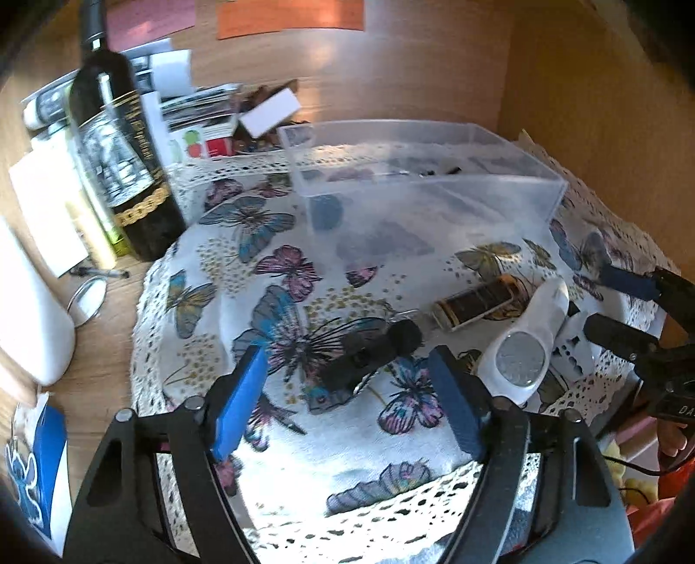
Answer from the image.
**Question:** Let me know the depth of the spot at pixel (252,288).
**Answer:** 18.2 centimeters

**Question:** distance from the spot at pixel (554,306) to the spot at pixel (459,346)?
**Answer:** 7.8 centimeters

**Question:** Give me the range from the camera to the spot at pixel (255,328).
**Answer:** 16.0 centimeters

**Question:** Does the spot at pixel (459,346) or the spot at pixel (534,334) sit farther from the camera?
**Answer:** The spot at pixel (459,346)

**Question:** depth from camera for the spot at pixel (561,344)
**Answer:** 12.9 centimeters

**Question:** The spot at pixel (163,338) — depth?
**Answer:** 15.0 centimeters

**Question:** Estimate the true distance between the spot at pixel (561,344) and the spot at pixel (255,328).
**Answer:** 20.1 centimeters

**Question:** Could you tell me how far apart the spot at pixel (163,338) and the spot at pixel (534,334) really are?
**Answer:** 23.5 centimeters

